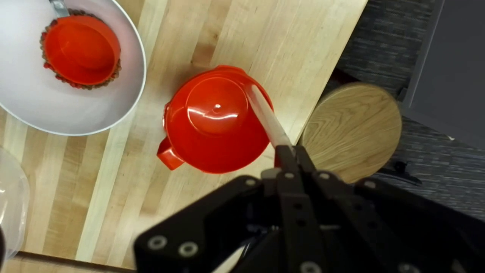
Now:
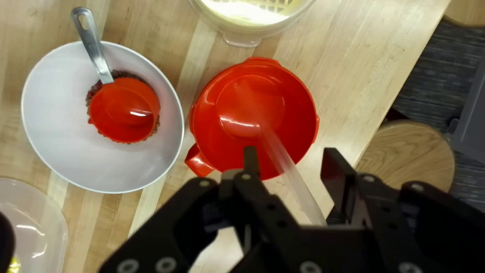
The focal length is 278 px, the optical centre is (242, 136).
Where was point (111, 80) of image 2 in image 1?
[67, 15]
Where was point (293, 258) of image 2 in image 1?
on the gripper
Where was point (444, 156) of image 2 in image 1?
[392, 115]
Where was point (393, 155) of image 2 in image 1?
[349, 115]
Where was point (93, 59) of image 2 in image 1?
out of view
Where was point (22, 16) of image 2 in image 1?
out of view
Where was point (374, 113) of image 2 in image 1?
[327, 60]
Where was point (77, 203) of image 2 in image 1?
[37, 157]
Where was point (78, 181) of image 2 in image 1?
[37, 123]
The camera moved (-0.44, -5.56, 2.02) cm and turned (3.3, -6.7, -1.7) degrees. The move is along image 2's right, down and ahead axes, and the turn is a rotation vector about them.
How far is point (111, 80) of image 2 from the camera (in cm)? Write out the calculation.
In image 1: (67, 15)
Lens distortion: small
With the camera's turn undone = (67, 15) rotated by (-3.3, 6.7, 1.7) degrees = (116, 36)
Disparity in y = 36 - 80 = -44 px
Pixels from centre = 36 - 136 = -100 px
Depth = (focal length * move down - pixels from centre * move ahead) / disparity = (278 * (-5.56) - (-100) * 2.02) / (-44) = (-1545.68 - (-202)) / (-44) = -1343.68 / (-44) = 30.5 cm
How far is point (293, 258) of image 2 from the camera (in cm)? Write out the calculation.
In image 1: it moves with the camera, so can't triangulate
Estimated depth: about 7.2 cm
